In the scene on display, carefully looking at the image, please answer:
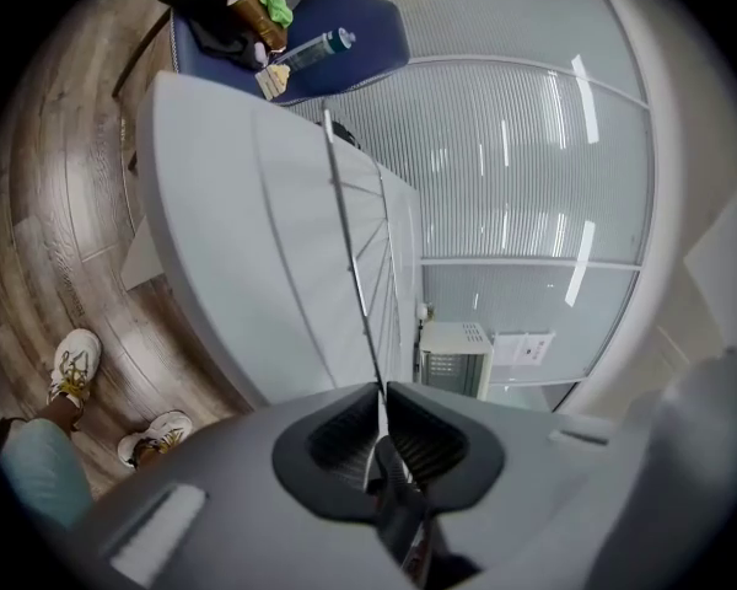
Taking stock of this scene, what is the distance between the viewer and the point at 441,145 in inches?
27.26

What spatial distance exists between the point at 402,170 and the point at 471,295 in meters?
0.80

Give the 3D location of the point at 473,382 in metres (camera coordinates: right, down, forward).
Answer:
(0.403, 0.342, 0.615)

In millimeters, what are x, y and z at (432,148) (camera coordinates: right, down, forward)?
(300, -700, 710)

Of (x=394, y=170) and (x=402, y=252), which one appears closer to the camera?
(x=402, y=252)

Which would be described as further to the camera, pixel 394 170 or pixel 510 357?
pixel 510 357

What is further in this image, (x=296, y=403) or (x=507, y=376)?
(x=507, y=376)

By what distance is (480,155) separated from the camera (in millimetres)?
656

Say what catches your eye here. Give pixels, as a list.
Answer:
- rack (356, 252)

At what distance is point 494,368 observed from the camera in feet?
3.98

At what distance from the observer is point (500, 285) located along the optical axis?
36.54 inches

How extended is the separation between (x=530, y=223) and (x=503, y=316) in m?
0.58

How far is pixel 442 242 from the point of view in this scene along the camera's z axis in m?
0.92

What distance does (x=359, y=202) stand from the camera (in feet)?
0.56

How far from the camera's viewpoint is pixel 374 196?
20.8 centimetres

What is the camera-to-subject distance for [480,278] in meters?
0.95

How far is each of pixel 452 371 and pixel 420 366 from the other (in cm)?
35.4

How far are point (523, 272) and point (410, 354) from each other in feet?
2.81
